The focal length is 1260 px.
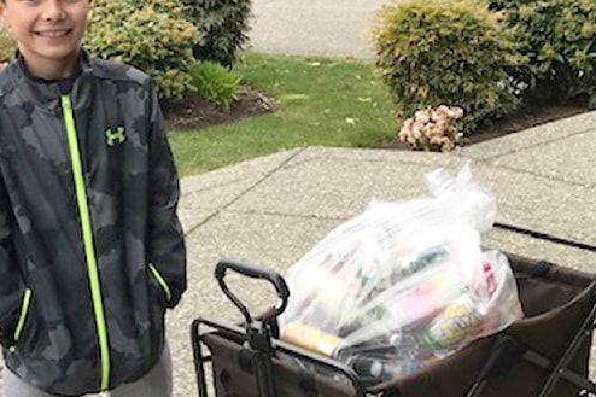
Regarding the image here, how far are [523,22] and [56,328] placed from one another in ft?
19.9

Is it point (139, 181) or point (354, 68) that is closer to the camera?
point (139, 181)

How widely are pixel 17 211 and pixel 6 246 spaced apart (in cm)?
9

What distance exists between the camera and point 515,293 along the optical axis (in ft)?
10.5

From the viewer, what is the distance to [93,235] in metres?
2.65

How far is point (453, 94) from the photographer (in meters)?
7.64

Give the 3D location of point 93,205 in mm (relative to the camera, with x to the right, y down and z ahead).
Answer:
(-431, 15, 2649)

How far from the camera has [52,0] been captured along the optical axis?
2.60 m

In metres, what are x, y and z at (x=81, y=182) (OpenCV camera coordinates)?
(-0.45, -0.03, 2.63)

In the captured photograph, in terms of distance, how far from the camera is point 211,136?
26.7 ft

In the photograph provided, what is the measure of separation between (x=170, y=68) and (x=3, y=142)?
608cm

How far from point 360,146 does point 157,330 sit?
5217 millimetres

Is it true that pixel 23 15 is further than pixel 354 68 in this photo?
No

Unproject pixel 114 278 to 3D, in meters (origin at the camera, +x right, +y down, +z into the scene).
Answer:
(-0.39, 0.17, 2.67)

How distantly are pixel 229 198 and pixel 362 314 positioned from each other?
3627mm

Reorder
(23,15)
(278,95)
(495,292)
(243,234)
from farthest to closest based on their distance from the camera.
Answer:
1. (278,95)
2. (243,234)
3. (495,292)
4. (23,15)

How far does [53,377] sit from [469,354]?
98 cm

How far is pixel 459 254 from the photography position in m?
3.07

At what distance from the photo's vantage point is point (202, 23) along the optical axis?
31.1 feet

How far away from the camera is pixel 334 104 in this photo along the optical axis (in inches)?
364

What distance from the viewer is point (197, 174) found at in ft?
23.5

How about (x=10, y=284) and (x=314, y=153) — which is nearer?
(x=10, y=284)

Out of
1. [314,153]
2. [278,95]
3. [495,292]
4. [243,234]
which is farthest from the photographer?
[278,95]
